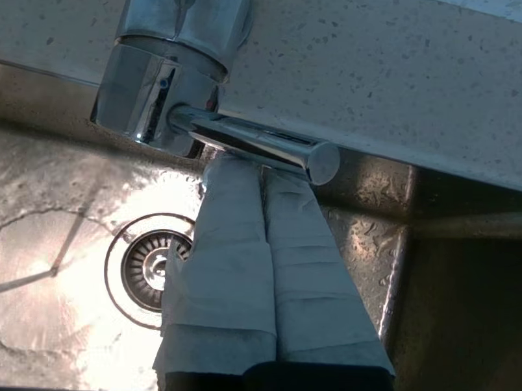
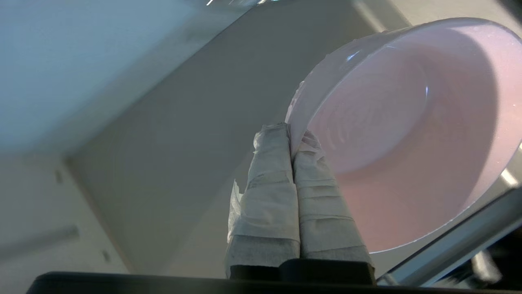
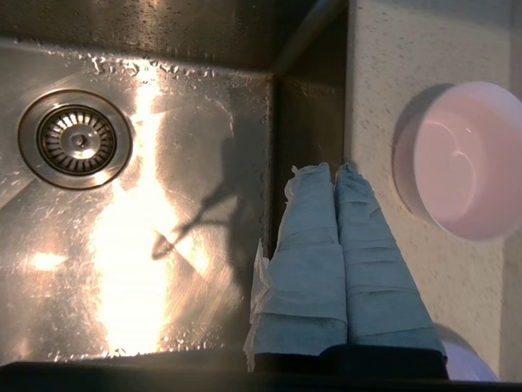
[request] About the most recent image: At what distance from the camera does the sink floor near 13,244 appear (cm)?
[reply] Its depth is about 39.4 centimetres.
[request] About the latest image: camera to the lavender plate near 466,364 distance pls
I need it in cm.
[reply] About 27.5 centimetres.
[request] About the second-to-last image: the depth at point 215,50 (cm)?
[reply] Somewhere near 53.7 centimetres.
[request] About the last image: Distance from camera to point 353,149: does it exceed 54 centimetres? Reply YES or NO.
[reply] NO
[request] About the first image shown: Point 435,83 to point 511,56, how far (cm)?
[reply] Approximately 4.3 centimetres.
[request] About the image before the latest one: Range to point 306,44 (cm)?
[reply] Point 306,44 sits about 52.0 centimetres away.
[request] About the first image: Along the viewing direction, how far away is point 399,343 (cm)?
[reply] Around 40.5 centimetres.
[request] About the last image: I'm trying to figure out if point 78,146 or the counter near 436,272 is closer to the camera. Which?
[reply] The nearer one is the counter near 436,272.
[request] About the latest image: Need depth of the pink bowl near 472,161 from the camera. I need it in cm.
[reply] About 29.1 centimetres.
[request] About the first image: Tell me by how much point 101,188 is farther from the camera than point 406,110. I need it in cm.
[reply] By about 16.9 centimetres.
